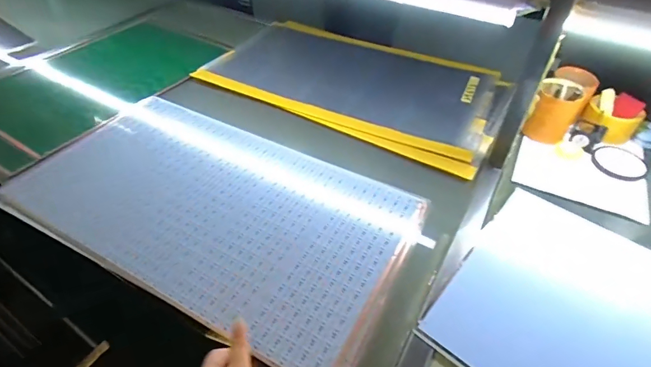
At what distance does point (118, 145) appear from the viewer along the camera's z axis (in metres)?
0.742

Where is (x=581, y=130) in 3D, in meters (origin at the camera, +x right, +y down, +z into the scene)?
(0.511, -0.105, 0.786)

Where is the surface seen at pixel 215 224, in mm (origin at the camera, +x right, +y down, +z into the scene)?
(-171, 64, 617)

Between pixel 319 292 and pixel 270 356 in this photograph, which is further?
pixel 319 292

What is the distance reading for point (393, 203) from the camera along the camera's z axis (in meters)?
0.655

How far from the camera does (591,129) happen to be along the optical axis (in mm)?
778

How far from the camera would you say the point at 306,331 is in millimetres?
494

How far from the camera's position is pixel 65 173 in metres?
0.680

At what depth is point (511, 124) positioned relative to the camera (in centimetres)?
66.2

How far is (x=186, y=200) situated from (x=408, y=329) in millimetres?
396

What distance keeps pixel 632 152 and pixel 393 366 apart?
0.663m

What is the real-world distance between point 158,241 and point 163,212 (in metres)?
0.055

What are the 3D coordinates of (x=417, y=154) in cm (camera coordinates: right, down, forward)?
(17.5, -5.6, 74.8)

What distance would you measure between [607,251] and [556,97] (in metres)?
0.277

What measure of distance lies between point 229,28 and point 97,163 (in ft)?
2.581

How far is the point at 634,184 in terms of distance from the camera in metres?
0.712

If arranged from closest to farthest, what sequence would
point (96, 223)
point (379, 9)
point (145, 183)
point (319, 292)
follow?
1. point (319, 292)
2. point (96, 223)
3. point (145, 183)
4. point (379, 9)

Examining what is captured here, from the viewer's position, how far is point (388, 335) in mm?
500

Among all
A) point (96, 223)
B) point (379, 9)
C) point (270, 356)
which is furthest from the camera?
point (379, 9)

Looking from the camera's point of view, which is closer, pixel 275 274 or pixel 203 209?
pixel 275 274

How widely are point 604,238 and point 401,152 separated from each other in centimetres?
36.3

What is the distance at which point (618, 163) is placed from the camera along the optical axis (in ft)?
2.429

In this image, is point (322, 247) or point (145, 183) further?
point (145, 183)
